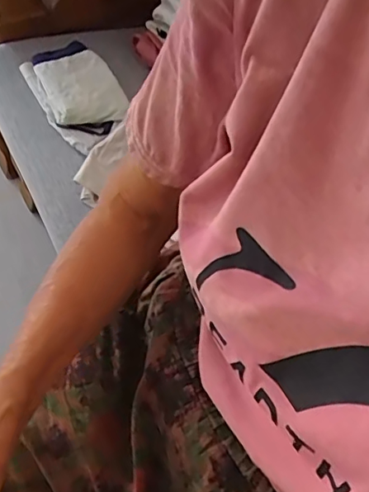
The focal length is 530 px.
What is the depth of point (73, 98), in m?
0.632
